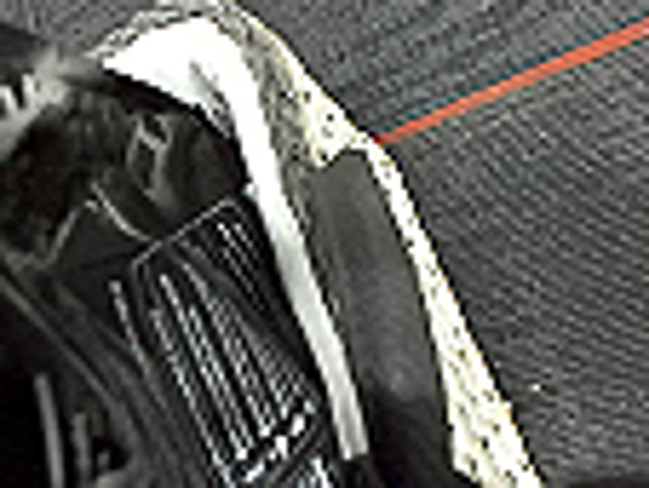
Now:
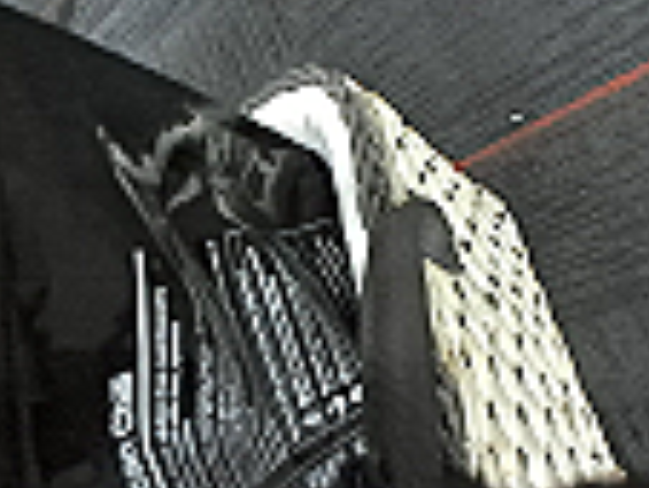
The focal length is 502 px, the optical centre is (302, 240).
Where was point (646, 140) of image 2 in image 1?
[437, 208]
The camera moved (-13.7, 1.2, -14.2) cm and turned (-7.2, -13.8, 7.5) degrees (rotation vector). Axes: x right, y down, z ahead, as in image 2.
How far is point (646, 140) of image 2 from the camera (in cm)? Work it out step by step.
Match in image 1: (437, 208)
Lens distortion: small
Corrected for the turn = (437, 208) rotated by (7.2, 13.8, -7.5) degrees = (572, 109)
Shift in x = 572 - 646 = -74 px
Pixels from centre = 572 - 302 = 270 px
Depth = (focal length · move right - pixels from centre · move ahead) / shift = (502 · (-13.7) - 270 · (-14.2)) / (-74) = (-6877.4 - (-3834)) / (-74) = -3043.4 / (-74) = 41.1 cm
